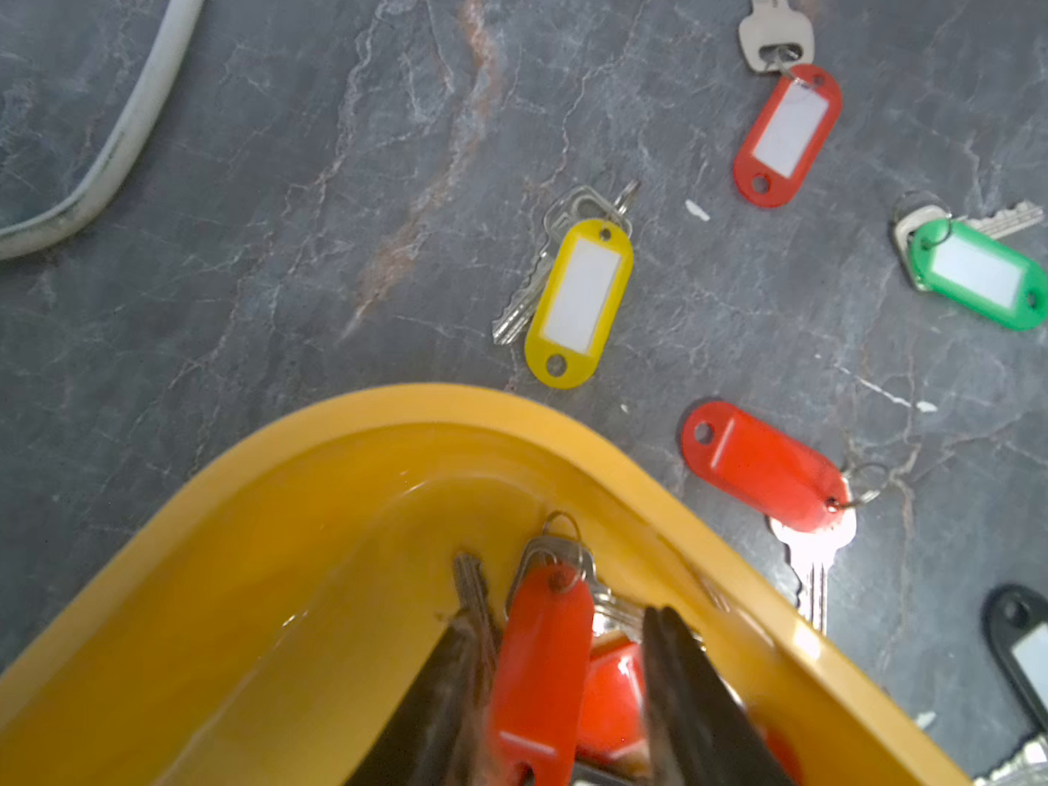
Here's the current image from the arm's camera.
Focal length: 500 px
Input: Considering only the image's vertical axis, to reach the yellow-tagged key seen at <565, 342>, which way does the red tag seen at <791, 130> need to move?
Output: Down.
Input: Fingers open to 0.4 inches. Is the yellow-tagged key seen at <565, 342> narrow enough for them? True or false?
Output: False.
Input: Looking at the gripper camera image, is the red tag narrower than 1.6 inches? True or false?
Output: True.
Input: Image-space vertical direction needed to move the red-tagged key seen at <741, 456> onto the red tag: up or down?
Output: Up.
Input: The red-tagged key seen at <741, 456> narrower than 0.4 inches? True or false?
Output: False.
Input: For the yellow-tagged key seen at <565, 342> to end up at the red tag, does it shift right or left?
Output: Right.
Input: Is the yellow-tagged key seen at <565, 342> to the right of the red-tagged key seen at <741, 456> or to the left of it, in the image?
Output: Left.
